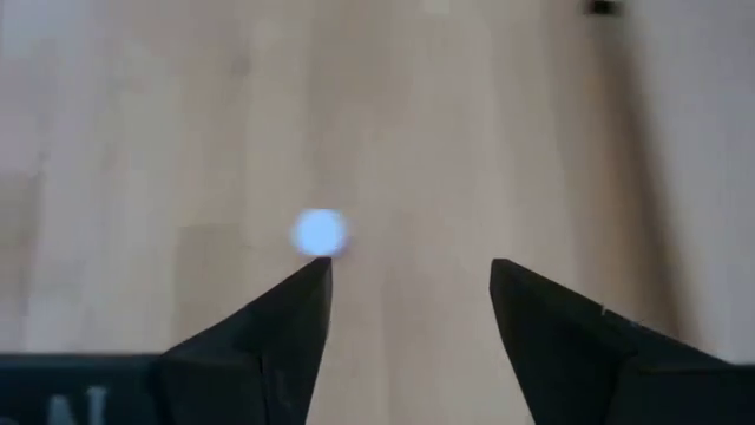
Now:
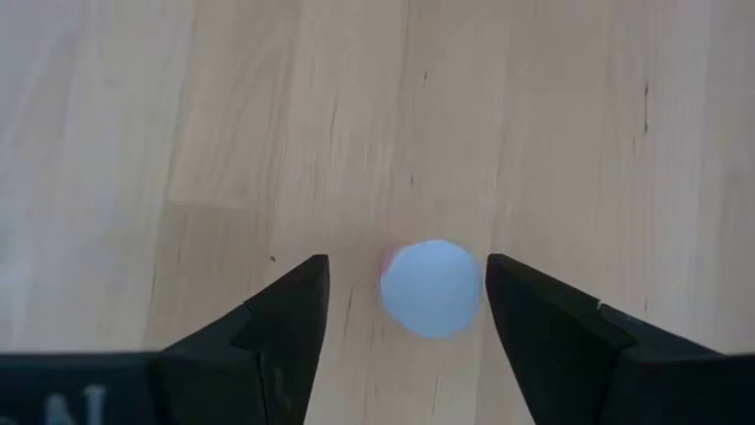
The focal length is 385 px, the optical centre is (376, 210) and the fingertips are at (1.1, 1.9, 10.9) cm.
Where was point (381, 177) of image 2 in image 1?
[305, 194]
